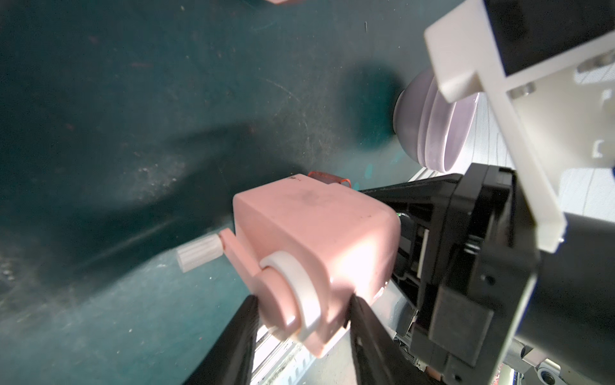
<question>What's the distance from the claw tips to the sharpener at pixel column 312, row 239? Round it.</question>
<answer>about 3 centimeters</answer>
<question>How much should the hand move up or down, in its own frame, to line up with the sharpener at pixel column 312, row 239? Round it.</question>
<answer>up 3 centimeters</answer>
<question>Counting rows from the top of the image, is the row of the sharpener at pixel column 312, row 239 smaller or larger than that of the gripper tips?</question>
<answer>smaller</answer>
